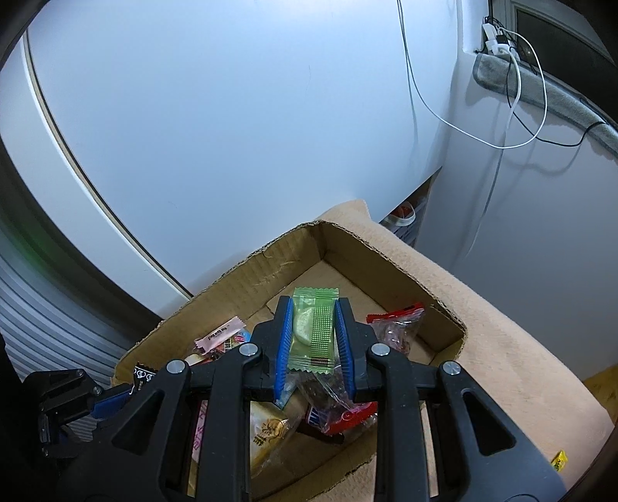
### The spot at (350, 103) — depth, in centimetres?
Close to 23.3 centimetres.

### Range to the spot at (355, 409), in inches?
4.9 inches.

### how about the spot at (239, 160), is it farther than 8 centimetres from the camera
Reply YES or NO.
YES

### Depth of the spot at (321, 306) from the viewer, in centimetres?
11.9 centimetres or so.

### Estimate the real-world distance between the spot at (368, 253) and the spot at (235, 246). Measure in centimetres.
Close to 13.9 centimetres.

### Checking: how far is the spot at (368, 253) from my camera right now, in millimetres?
Around 184 millimetres.

